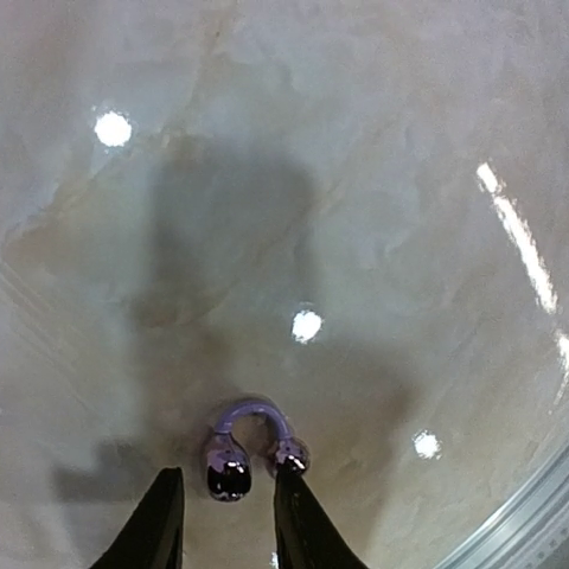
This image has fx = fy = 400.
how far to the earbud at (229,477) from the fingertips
0.1 inches
